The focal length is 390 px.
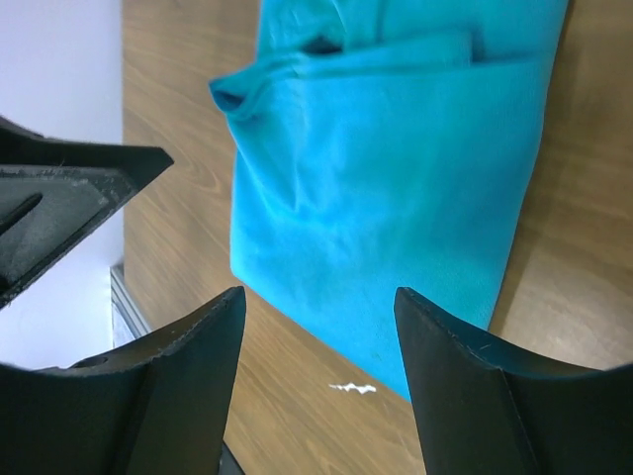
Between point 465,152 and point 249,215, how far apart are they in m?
0.177

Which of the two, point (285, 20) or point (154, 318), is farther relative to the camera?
point (154, 318)

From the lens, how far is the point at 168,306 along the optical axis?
20.01 inches

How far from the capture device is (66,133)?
1.783 feet

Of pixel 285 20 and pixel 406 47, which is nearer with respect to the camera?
pixel 406 47

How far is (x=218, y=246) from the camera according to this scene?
0.382 metres

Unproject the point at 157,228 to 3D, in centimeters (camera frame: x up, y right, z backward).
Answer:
(0.8, -20.1, -48.8)

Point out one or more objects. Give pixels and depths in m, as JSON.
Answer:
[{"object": "blue t-shirt", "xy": [396, 178], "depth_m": 0.188}]

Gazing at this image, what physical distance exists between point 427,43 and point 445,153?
0.045 m

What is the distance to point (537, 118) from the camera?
0.152m

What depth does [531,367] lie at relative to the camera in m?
0.075

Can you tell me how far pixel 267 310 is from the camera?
33.7 cm

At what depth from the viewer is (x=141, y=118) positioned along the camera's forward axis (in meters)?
0.470

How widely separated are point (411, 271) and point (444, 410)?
0.098 meters

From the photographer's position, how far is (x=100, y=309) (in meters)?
0.719

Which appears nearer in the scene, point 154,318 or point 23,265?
point 23,265

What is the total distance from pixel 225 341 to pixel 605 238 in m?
0.147

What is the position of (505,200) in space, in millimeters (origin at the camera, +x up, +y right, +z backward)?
(14, 77, -164)
